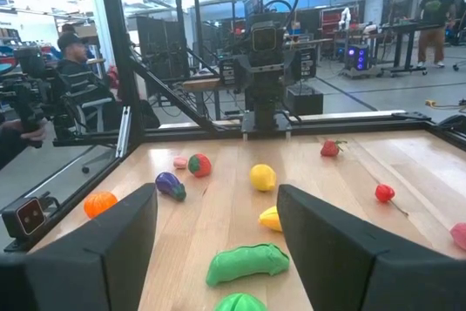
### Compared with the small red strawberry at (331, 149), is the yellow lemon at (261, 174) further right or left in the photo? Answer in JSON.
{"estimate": "left"}

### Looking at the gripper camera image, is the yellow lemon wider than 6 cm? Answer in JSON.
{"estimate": false}

